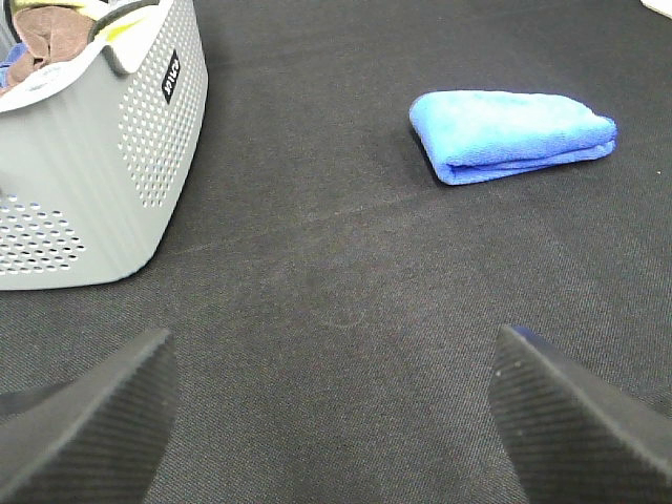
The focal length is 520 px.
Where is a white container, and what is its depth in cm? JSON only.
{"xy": [89, 189], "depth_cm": 36.1}
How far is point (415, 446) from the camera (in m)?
0.344
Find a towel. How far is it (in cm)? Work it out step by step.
Location: (479, 135)
Edges: (420, 139), (615, 129)
Size in pixels = sqrt((615 - 420)^2 + (139 - 129)^2) = 195 px
True size: about 17.9 cm
Distance = focal length * true size / size in pixels = 520 * 17.9 / 195 = 47.7 cm
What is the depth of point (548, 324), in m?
0.402
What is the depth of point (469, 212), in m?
0.479
